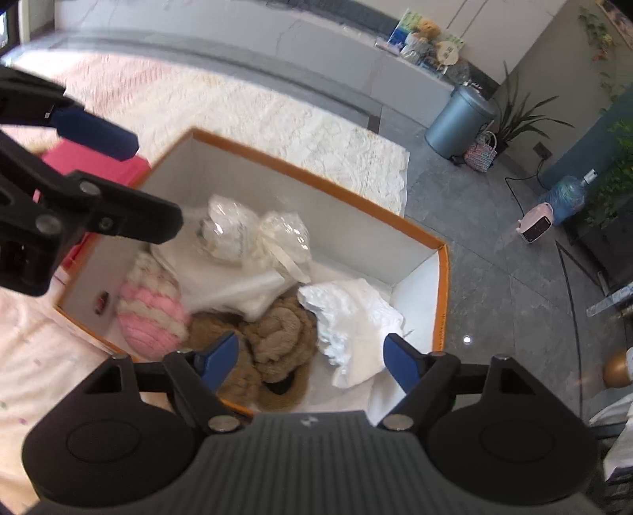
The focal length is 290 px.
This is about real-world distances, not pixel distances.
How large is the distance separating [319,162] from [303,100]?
3.377 ft

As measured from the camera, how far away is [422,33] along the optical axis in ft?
3.859

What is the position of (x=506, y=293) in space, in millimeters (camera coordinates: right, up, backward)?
(860, -110, -1118)

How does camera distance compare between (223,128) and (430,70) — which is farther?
(430,70)

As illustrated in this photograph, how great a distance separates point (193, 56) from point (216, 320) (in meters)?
1.639

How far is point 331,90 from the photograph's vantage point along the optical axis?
4.548 feet

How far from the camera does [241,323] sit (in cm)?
25.9

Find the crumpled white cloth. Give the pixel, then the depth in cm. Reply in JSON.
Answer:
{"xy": [356, 321], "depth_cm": 28.8}

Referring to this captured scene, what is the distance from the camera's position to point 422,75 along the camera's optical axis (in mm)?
1269

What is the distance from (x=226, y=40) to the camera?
1307 mm

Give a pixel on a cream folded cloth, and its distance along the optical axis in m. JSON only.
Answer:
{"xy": [234, 285], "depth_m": 0.252}

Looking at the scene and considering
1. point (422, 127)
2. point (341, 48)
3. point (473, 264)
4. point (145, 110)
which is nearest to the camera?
point (145, 110)

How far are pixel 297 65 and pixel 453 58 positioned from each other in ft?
2.989

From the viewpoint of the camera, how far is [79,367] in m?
0.213

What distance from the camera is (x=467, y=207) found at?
50.94 inches

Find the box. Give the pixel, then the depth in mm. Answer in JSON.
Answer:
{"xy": [317, 180], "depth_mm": 273}

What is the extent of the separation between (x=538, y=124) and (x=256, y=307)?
83.98 inches

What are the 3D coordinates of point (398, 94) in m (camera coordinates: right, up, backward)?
(0.480, 0.972, -1.407)

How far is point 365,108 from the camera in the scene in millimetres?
1400

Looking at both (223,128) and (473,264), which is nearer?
(223,128)
